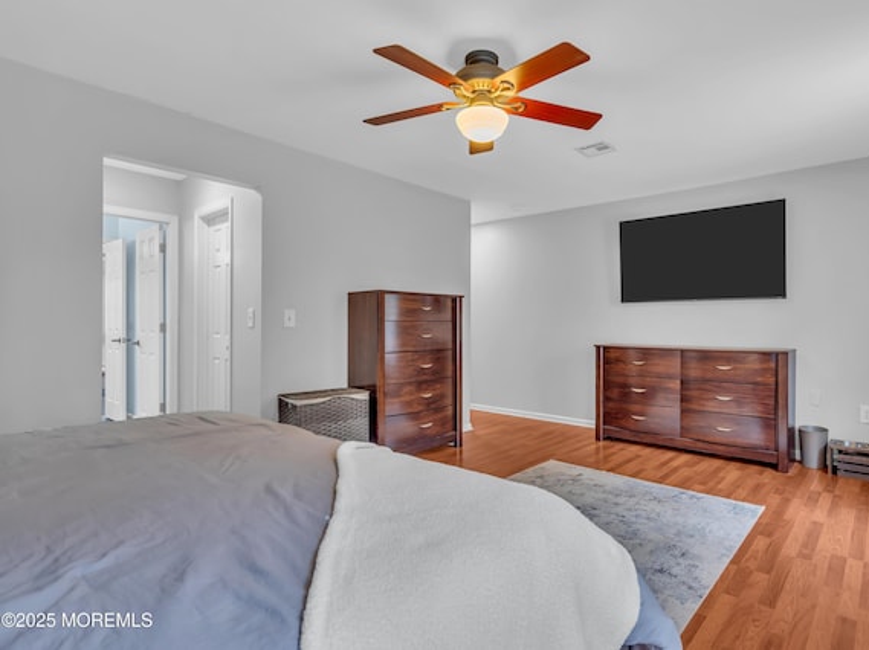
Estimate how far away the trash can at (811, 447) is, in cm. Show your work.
Endpoints: (813, 425), (813, 469)
Real span ≈ 31.7 cm
Span in pixels = 469 - 425 = 44 px
Focal length ≈ 500 px
Depth = focal length · real span / span in pixels = 500 · 31.7 / 44 = 360.2 cm
